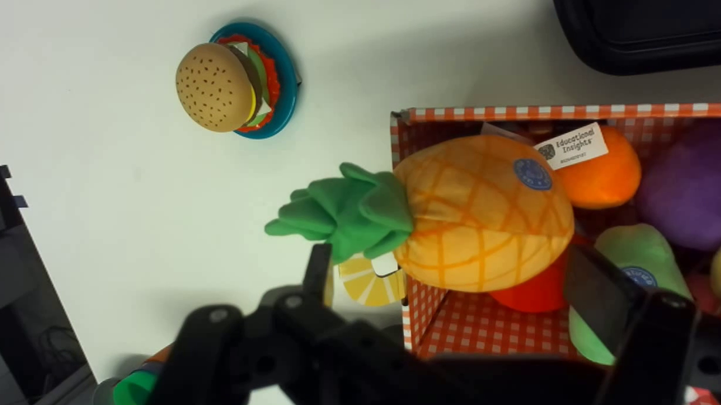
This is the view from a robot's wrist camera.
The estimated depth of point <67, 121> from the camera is 0.486 m.
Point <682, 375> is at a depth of 0.083 m.
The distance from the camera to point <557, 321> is 0.325 m.
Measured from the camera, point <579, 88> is 0.289 m away.
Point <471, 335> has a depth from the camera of 0.326 m.
